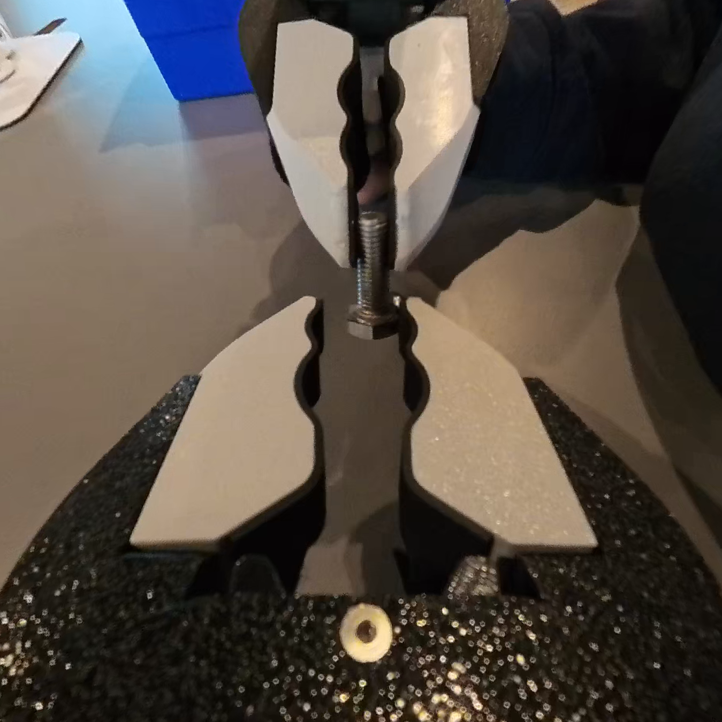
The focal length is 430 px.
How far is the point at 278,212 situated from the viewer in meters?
0.267

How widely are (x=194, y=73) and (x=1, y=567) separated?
36.2cm

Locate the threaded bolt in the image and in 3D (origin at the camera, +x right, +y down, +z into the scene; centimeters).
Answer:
[369,258], at (0.3, -3.0, 12.3)

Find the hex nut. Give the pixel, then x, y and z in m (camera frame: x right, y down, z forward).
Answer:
(370, 322), at (0.003, -0.013, 0.130)

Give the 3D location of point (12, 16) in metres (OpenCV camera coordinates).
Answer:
(-0.462, -0.461, 0.542)

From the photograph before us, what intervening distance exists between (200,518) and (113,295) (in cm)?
21.2

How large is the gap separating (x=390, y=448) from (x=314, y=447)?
10.2cm

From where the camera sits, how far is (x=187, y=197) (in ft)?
0.929

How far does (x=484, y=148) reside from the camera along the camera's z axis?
0.245 metres

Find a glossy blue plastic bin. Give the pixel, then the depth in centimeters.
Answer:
(192, 2), 29.7 centimeters

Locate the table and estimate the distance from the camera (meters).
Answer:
(42, 264), 0.256 meters

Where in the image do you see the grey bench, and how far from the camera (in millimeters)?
(70, 291), 241 millimeters

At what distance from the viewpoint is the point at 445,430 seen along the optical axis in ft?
0.271

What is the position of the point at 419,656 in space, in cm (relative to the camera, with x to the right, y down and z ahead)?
(0.7, 3.2, 5.0)

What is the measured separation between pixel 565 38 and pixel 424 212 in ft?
0.598

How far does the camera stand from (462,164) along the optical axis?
0.125m

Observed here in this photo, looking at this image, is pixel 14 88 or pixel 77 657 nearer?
pixel 77 657

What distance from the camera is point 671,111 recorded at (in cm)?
22.6

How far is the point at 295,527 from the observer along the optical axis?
73 millimetres

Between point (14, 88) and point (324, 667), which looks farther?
point (14, 88)

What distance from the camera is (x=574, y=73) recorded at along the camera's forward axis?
0.714 feet

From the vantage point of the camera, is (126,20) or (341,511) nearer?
(341,511)
